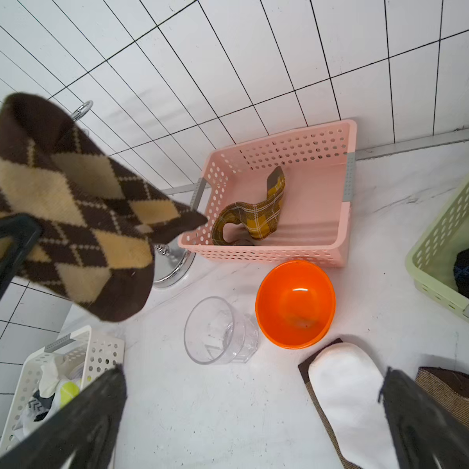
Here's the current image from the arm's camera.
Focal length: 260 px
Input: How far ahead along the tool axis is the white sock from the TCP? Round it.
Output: Approx. 16 centimetres
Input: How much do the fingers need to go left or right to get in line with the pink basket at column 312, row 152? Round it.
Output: Right 10 centimetres
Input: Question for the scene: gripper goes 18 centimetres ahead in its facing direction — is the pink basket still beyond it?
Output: Yes
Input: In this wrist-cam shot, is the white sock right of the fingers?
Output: Yes
